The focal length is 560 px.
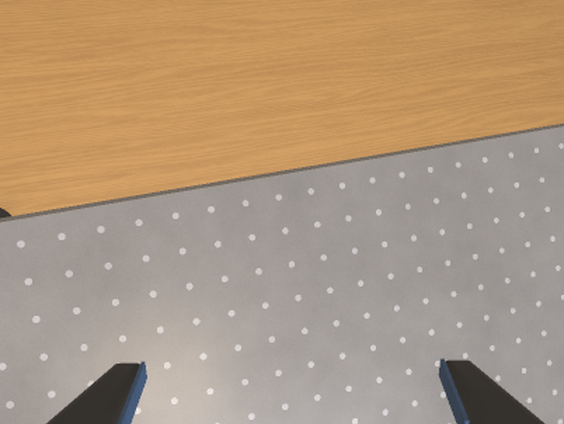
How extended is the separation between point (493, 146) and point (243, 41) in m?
0.766

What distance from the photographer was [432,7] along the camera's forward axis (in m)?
1.086

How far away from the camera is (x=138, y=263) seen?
0.833ft

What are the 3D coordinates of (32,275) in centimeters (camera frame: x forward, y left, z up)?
(24.4, 10.7, -2.8)

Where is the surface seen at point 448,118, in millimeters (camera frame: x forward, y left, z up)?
(1080, -323, 181)

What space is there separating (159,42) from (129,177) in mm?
235

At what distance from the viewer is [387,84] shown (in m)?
1.055

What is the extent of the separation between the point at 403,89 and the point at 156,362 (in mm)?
910

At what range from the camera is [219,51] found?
98.4 cm

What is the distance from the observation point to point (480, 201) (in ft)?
0.971

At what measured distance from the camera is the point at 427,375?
0.283 metres

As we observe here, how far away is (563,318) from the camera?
11.97 inches

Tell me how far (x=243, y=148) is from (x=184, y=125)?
10.7cm

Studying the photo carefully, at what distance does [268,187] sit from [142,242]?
0.064m

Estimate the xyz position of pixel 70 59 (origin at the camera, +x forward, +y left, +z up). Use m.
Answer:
(0.927, 0.343, 0.247)

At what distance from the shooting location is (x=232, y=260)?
0.264 metres

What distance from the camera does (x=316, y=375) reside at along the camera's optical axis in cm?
27.0
